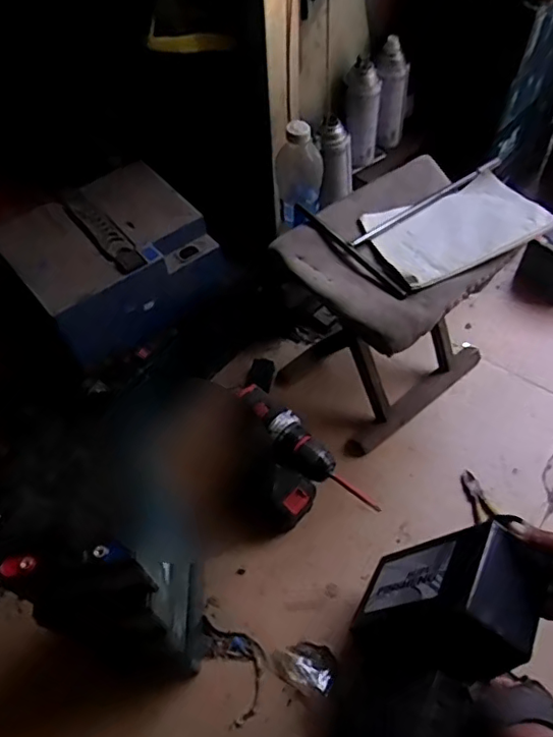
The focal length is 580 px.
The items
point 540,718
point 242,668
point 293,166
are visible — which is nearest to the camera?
point 540,718

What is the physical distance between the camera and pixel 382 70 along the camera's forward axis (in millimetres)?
929

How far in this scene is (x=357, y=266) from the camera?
0.728 metres

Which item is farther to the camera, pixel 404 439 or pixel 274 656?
pixel 404 439

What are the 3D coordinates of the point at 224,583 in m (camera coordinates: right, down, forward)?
(-0.069, 0.291, 0.777)

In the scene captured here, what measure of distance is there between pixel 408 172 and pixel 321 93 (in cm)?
18.6

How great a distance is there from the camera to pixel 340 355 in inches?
39.63

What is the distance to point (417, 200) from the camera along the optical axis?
2.637 feet

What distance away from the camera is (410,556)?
65.3 centimetres

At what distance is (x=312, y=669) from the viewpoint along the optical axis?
0.708 m

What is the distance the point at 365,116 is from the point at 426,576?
0.693m

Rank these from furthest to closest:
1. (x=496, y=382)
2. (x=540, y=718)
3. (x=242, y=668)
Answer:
1. (x=496, y=382)
2. (x=242, y=668)
3. (x=540, y=718)

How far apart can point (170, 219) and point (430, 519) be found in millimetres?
545

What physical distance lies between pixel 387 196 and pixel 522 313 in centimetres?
41.3

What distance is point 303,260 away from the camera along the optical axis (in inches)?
28.94

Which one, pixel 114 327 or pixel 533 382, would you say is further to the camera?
pixel 533 382

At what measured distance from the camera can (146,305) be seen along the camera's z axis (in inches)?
30.08

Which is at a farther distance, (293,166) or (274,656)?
(293,166)

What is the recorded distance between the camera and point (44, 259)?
2.367ft

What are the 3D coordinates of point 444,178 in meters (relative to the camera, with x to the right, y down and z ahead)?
(0.235, -0.263, 0.819)

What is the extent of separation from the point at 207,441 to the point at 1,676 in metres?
0.387

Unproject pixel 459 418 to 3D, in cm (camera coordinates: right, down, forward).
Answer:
(29.3, 8.1, 91.2)

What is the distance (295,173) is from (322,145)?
0.118 metres
